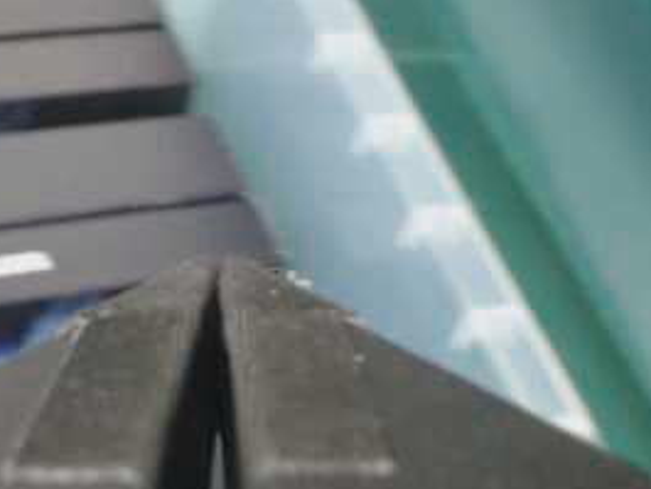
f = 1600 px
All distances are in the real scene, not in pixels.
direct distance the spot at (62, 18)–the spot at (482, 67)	25.4 centimeters.
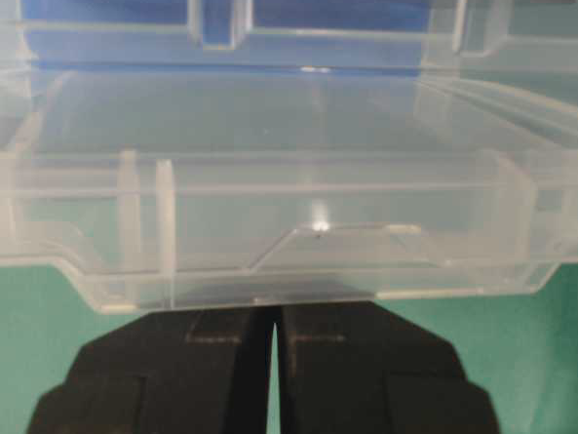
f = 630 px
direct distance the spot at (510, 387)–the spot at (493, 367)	1.7 centimeters.
